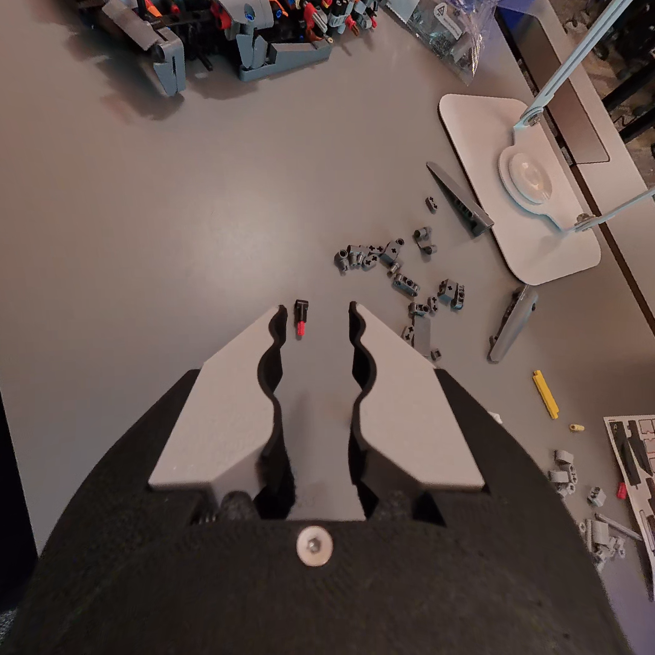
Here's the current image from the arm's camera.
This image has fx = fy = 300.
From where the picture was taken, the brick model located at (230,17) is about 204 mm away.
The small black-and-red pin located at (300,317) sits 203 mm from the camera.
The grey table located at (152,217) appears at a camera distance of 191 mm.
